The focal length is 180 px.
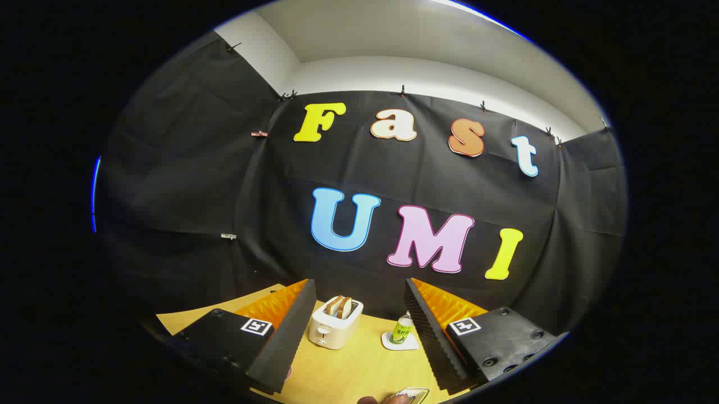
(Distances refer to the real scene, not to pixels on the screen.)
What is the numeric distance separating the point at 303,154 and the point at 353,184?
37.0 centimetres

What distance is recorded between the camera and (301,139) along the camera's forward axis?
3.121 ft

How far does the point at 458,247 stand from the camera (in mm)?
732

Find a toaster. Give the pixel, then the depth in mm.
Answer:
[336,324], 443 mm

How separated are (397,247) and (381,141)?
58.7 cm

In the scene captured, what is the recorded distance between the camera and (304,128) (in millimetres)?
954

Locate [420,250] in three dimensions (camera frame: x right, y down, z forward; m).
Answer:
(0.252, 0.210, 0.771)

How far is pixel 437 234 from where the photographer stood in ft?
2.49

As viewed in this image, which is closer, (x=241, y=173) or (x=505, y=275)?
(x=505, y=275)

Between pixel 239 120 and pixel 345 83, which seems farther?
pixel 345 83

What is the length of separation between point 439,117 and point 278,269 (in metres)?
1.32

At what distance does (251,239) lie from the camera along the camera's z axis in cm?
96.3

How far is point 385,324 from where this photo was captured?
2.253ft

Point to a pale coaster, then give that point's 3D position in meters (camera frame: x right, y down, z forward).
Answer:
[388, 343], at (0.096, 0.586, 0.511)

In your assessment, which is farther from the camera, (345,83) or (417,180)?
(345,83)

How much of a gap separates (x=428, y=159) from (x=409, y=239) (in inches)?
17.13

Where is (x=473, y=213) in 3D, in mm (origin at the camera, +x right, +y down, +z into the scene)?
(497, 22, 731)

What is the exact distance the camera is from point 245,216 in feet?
3.16

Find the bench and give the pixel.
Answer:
(342, 373)

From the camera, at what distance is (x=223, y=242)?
2.791 ft
